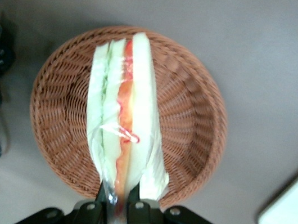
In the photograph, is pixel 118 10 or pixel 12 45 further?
pixel 12 45

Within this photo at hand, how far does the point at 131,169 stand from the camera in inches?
5.55

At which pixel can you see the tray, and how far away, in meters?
[297,219], 0.396 meters

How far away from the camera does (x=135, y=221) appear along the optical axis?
0.10 m

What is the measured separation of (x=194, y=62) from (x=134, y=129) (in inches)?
6.30

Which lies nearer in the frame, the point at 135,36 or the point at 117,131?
the point at 117,131

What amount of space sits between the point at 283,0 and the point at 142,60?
0.789ft

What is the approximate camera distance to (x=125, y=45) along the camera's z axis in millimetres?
180

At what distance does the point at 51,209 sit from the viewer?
10.7 centimetres

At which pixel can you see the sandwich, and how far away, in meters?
[124,121], 0.151 meters

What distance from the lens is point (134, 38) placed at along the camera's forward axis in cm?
18.1

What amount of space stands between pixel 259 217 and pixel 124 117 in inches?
15.55

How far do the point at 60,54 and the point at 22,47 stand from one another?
11.2 centimetres

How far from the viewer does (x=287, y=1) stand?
289 millimetres

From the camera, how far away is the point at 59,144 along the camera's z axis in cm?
36.9

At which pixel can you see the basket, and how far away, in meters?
[191,121], 0.347 meters

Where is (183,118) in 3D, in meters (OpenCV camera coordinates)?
(0.055, 0.010, 0.346)

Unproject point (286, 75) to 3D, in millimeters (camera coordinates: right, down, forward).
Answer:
(201, -53, 319)

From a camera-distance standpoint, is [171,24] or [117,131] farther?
[171,24]

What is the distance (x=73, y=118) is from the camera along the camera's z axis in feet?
1.21
